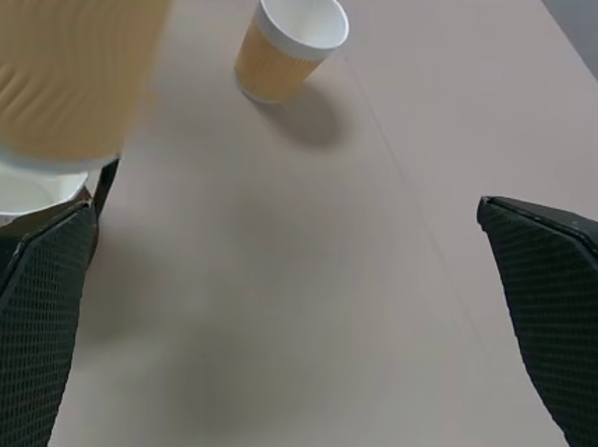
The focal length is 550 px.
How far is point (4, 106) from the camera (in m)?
0.18
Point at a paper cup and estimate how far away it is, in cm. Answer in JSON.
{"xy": [299, 25], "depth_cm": 43.6}
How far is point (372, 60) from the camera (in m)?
0.53
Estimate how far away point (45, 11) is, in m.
0.16
